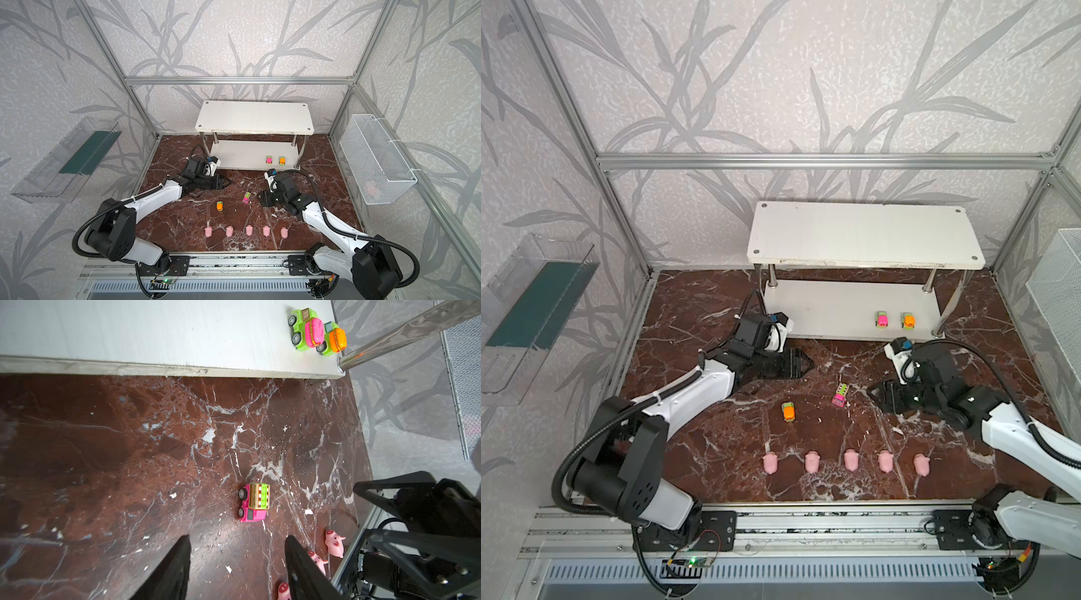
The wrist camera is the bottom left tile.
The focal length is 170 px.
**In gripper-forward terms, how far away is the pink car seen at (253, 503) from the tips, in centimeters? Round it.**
I'd say 10 centimeters.

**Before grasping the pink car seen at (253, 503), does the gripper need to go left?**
nope

